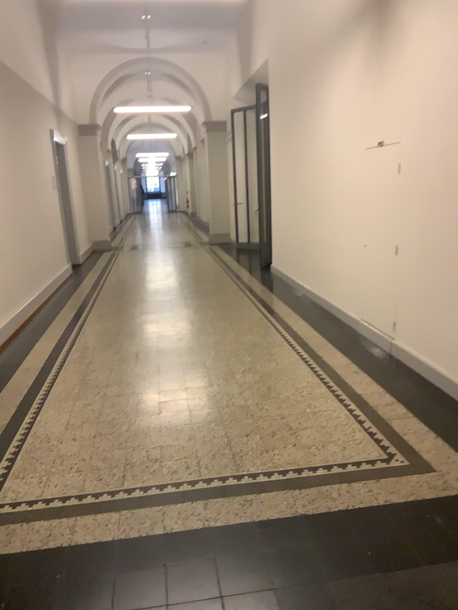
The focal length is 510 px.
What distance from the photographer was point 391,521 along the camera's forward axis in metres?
2.23

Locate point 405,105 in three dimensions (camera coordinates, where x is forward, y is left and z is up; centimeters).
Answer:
(383, -134, 146)

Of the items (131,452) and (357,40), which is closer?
(131,452)

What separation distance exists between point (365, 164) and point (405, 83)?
0.90 metres

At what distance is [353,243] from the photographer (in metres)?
4.95

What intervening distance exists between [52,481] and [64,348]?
2.30 m

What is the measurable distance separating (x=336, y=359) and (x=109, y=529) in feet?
8.20

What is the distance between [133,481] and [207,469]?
15.3 inches

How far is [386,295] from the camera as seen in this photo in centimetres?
436

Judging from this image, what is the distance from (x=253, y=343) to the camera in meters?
4.72

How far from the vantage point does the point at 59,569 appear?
2.02 metres

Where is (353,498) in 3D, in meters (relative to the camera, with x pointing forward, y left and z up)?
(2.40, -0.59, -0.95)

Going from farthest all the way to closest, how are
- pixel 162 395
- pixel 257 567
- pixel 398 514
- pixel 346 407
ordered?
pixel 162 395
pixel 346 407
pixel 398 514
pixel 257 567

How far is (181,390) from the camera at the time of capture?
12.3ft

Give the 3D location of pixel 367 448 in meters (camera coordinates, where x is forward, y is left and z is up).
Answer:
(2.85, -0.78, -0.84)

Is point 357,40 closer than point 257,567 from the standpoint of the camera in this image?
No

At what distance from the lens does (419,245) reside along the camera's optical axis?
3773mm

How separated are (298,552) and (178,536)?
0.51 meters

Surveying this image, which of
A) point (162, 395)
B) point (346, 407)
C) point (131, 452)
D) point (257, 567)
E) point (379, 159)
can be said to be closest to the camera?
point (257, 567)

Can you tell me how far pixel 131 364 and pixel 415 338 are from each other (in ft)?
7.60

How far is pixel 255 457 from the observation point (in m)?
2.80

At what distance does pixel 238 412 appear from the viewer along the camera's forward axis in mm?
3369
